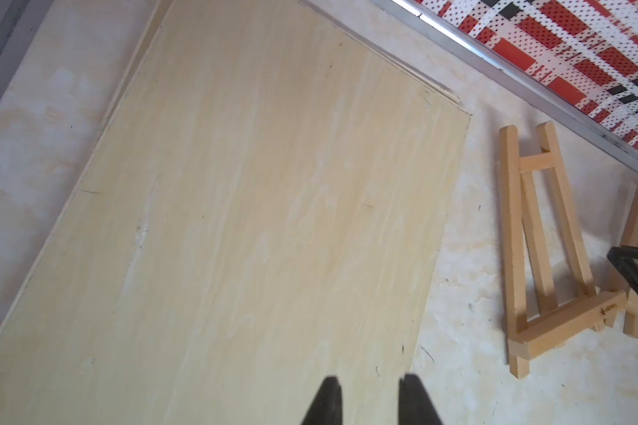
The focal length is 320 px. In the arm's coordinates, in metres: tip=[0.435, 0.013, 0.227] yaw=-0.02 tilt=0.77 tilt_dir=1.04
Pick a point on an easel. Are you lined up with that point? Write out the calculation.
Easel: pixel (546, 251)
Spot straight below the gripper: (268, 317)
Gap right in the picture ≈ 0.348 m
Gap up in the picture ≈ 0.059 m
Picture right, in the arm's axes = (cos(yaw), sin(yaw)) = (cos(-0.02), sin(-0.02)) = (1.000, -0.020)
Picture up, in the arm's axes = (-sin(yaw), cos(yaw)) = (0.020, 1.000)
Move = gap right · picture right + gap up · picture up = 0.348 · (1.000, -0.020) + 0.059 · (0.020, 1.000) = (0.349, 0.052) m
Goal = tip + move = (0.435, 0.013) + (0.349, 0.052) = (0.784, 0.065) m
Length of the move = √(0.349² + 0.052²) = 0.353 m
Lined up (within 0.02 m)? 0.353 ≥ 0.02, so no
